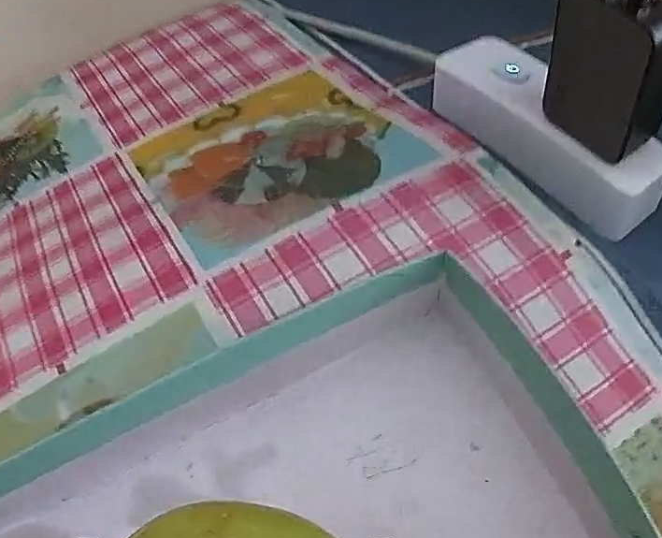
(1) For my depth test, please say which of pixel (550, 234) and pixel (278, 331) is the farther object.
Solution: pixel (550, 234)
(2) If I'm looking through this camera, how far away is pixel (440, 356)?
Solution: 17.6cm
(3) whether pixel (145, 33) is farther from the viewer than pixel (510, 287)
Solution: yes
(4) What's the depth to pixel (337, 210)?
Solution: 21.1cm
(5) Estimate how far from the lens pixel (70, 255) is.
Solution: 21.7cm
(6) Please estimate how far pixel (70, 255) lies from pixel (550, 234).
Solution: 18.5cm
